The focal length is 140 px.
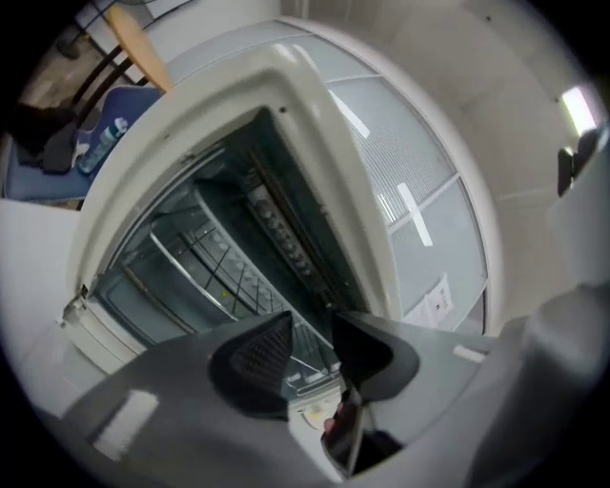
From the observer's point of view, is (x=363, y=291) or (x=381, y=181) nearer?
(x=363, y=291)

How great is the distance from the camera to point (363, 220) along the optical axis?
0.067 m

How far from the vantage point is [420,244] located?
2.427 feet

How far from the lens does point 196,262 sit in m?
0.241

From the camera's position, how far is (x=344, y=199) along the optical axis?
6.4 centimetres

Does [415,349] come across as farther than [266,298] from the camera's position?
No

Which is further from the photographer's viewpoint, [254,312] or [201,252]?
[254,312]

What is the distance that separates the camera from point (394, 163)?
725 millimetres

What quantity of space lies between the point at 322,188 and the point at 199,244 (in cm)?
31.0

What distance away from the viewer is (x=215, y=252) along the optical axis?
282mm

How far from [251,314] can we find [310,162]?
0.353m

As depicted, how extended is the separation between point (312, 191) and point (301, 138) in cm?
2.4

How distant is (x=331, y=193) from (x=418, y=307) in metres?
1.063

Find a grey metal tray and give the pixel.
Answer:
(133, 291)

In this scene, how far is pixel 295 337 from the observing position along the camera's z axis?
11.20 inches

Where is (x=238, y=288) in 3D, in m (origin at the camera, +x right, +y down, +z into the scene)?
(-0.158, 0.107, 0.303)

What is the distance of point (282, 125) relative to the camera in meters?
0.051

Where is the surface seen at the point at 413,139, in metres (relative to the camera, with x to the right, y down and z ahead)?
(0.747, -0.725, 0.745)

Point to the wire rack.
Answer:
(221, 268)
